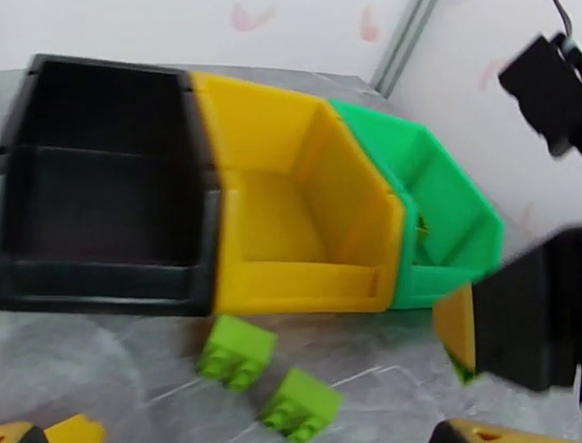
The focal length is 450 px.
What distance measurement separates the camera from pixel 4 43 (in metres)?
0.349

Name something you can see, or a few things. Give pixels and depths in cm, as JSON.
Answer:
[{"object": "black bin", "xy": [96, 276], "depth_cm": 20.0}, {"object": "green bin", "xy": [455, 218], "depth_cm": 37.6}, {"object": "yellow bin", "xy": [297, 287], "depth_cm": 25.1}]

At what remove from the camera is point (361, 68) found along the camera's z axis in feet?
2.335

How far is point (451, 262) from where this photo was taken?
0.374 m

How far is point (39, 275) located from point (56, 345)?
44 millimetres

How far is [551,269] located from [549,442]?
9.1cm

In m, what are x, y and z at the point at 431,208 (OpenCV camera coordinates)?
(0.132, -0.012, 0.402)

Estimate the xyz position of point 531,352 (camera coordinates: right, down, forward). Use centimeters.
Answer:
(9.4, 4.9, 14.5)

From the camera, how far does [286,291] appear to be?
0.247 m

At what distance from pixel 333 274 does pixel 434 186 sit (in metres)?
0.189

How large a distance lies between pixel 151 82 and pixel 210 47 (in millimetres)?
244

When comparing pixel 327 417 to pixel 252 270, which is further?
pixel 252 270

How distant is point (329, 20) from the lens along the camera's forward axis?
59.5 centimetres

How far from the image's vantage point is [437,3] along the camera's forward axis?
0.642 m

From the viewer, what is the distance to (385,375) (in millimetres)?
277

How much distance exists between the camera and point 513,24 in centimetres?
56.1

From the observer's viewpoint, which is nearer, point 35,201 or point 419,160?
point 35,201

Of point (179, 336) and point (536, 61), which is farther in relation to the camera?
point (179, 336)
